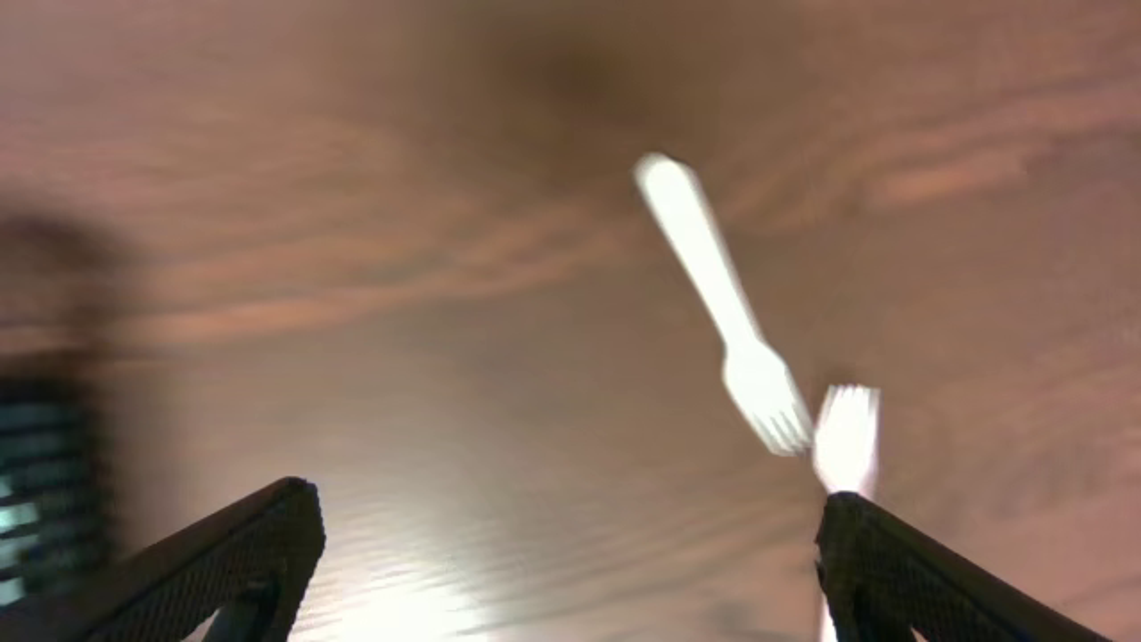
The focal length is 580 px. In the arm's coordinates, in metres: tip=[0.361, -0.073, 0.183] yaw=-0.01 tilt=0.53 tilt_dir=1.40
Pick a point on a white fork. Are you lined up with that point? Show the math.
White fork: at (758, 380)
Spot straight below the gripper: (529, 426)
Error right in the picture ≈ 0.117 m
Error up in the picture ≈ 0.024 m
Picture right, in the arm's axes = (cos(yaw), sin(yaw)) = (cos(-0.01), sin(-0.01)) = (1.000, -0.010)
Picture up, in the arm's axes = (-sin(yaw), cos(yaw)) = (0.010, 1.000)
Move = error right · picture right + error up · picture up = 0.117 · (1.000, -0.010) + 0.024 · (0.010, 1.000) = (0.117, 0.023) m
Goal = tip + move = (0.361, -0.073) + (0.117, 0.023) = (0.478, -0.050) m
Length of the move = √(0.117² + 0.023²) = 0.119 m
Lined up (within 0.02 m)? 0.119 ≥ 0.02, so no
